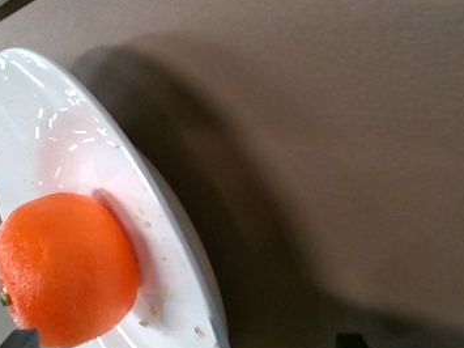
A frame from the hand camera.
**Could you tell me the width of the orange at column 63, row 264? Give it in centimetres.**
~6.0 cm

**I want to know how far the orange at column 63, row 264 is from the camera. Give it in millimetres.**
~211 mm

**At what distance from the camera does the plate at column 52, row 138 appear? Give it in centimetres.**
~24.0 cm

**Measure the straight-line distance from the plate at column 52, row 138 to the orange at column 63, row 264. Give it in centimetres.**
~6.3 cm

